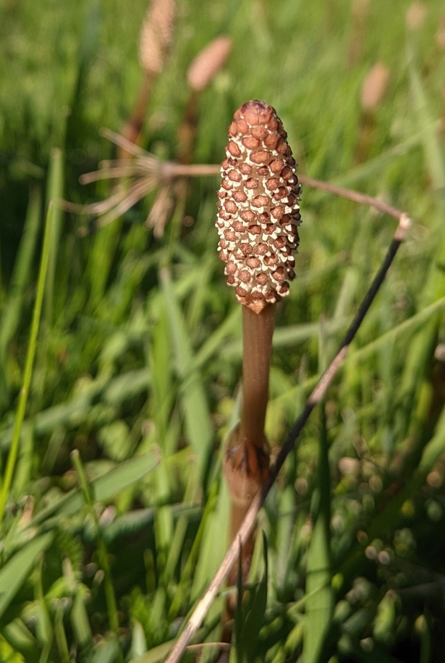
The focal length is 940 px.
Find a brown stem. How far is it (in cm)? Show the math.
Pixel: (250, 428)
Opposite edges: (232, 611), (269, 303)
Size in the image = sqrt((269 - 232)**2 + (611 - 303)**2) = 310 px
Real size ~ 4.6 cm
Depth = focal length * real size / size in the image = 940 * 4.6 / 310 = 13.9 cm
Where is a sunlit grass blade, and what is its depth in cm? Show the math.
Pixel: (319, 562)
Opposite edges: (315, 662), (323, 417)
Size in the image = sqrt((323 - 315)**2 + (662 - 417)**2) = 245 px
Real size ~ 3.9 cm
Depth = focal length * real size / size in the image = 940 * 3.9 / 245 = 15.0 cm
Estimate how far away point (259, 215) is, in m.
0.122
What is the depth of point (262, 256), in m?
0.125
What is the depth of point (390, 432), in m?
0.199
